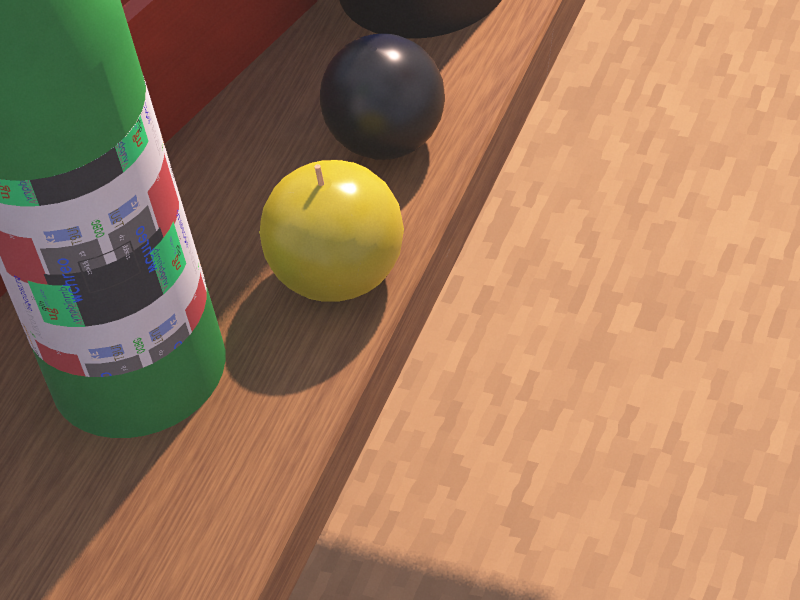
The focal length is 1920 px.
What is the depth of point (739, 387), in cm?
163.3
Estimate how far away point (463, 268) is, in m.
1.77
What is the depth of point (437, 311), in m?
1.74
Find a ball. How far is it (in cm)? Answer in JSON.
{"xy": [382, 96], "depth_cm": 84.3}
